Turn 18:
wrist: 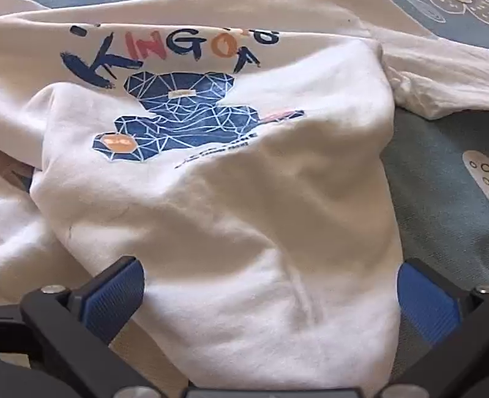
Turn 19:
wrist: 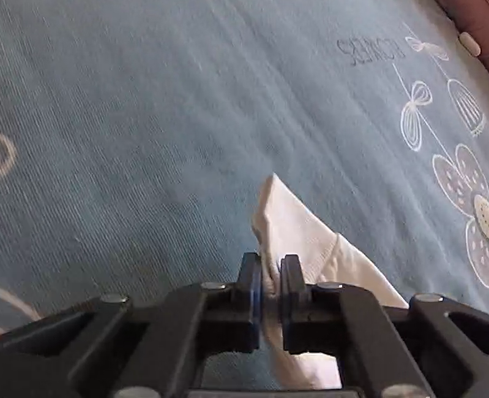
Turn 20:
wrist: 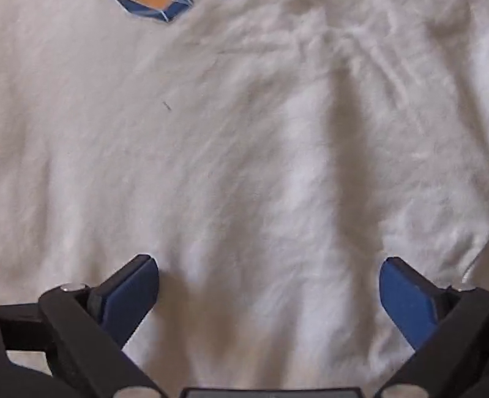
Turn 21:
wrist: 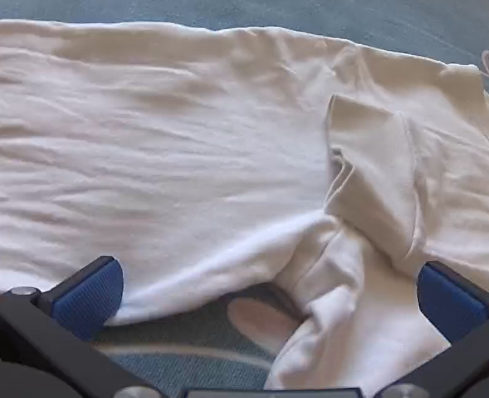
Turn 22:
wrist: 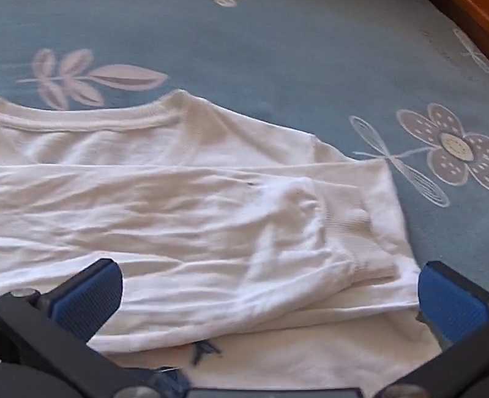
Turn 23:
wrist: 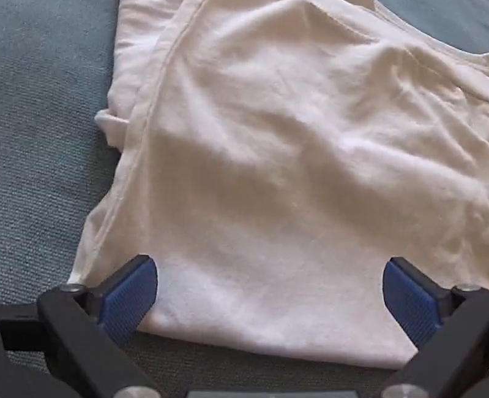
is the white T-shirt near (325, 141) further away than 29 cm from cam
No
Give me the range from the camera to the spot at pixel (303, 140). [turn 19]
28.9 cm
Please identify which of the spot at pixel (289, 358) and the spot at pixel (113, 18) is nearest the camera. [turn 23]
The spot at pixel (289, 358)
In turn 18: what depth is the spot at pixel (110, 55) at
26.9 cm
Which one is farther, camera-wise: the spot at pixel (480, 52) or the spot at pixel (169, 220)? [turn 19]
The spot at pixel (480, 52)
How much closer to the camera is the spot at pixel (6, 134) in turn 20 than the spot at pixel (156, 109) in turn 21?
3.1 cm
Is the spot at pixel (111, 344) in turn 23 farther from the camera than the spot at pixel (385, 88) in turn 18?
No
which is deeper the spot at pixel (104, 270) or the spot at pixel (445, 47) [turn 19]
The spot at pixel (445, 47)
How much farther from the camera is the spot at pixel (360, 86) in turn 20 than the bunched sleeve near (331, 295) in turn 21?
2.8 cm
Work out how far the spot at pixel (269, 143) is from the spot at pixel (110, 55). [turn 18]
13.8 cm
